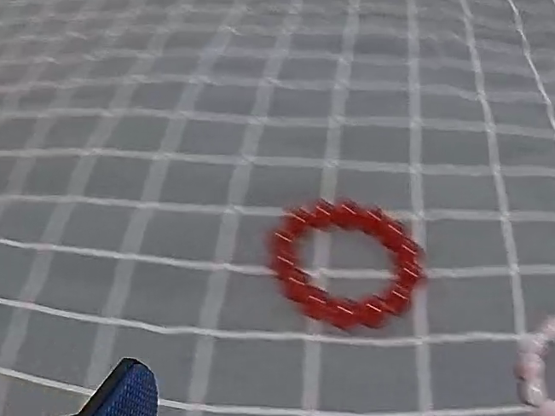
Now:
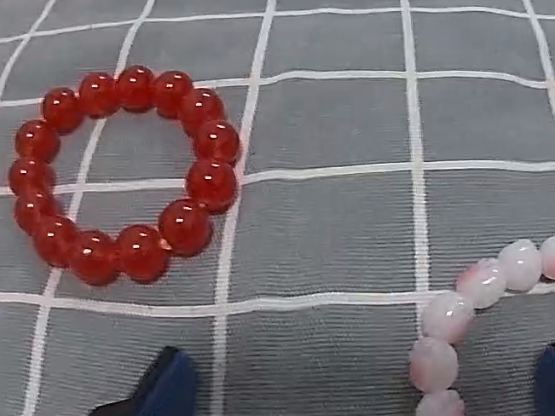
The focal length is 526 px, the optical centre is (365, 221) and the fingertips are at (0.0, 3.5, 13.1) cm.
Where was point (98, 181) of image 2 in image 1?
[335, 269]
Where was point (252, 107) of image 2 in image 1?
[422, 233]
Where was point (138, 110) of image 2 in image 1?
[351, 228]
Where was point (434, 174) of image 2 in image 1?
[523, 274]
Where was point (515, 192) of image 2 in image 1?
out of view
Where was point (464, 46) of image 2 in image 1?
[532, 197]
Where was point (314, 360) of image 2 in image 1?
[471, 365]
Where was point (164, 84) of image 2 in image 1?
[369, 215]
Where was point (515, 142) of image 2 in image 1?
out of view
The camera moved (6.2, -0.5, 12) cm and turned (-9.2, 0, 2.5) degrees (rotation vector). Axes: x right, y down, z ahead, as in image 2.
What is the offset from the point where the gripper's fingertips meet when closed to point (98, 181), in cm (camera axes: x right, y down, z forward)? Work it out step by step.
Same point in image 1: (335, 269)
Lens distortion: too large to triangulate
Estimated depth ≈ 13.8 cm
Right of the camera ≈ -7.8 cm
Down from the camera ≈ -1.2 cm
From the fingertips = (right, down, depth) − fingertips = (-7.8, -1.2, 13.8) − (0.0, 3.5, 13.1) = (-7.8, -4.7, 0.7) cm
Is that point where the fingertips would close? no
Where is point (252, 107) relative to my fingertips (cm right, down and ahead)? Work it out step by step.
Same point in image 1: (422, 233)
Lens distortion: small
Without the rotation = (422, 233) rotated by (9.2, 0, -2.5) degrees = (421, 146)
Parallax in x = 421 − 252 = 169 px
Pixels from centre = 421 − 365 = 56 px
Depth = (focal length × move right − pixels from centre × move ahead) ÷ parallax = (526 × 6.2 − 56 × 12) ÷ 169 = (3261.2 − 672) ÷ 169 = 2589.2 ÷ 169 = 15.3 cm
Right of the camera = (x − centre x) × depth ÷ focal length = (252 − 365) × 15.3 ÷ 526 = -3.3 cm
Down from the camera = (y − centre y) × depth ÷ focal length = (107 − 221) × 15.3 ÷ 526 = -3.3 cm
From the fingertips = (right, down, depth) − fingertips = (-3.3, -3.3, 15.3) − (0.0, 3.5, 13.1) = (-3.3, -6.8, 2.2) cm
Is that point where the fingertips would close? no
